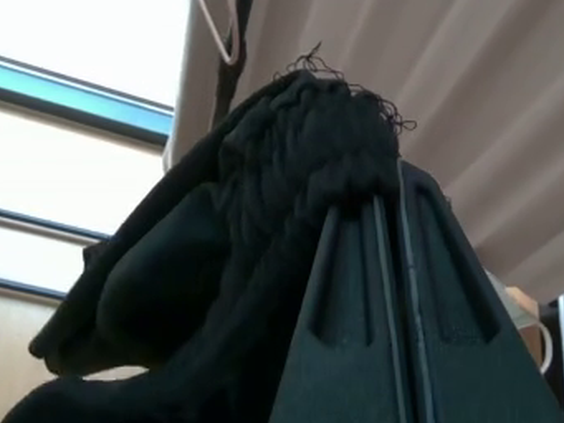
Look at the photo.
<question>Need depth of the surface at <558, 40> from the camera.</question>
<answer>Approx. 683 millimeters.</answer>
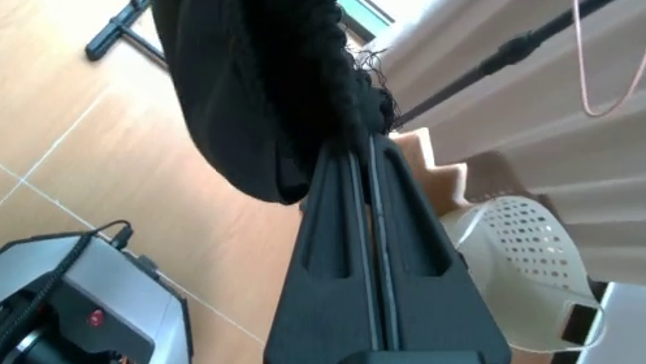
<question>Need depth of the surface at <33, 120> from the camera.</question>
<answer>Approx. 1022 millimeters.</answer>
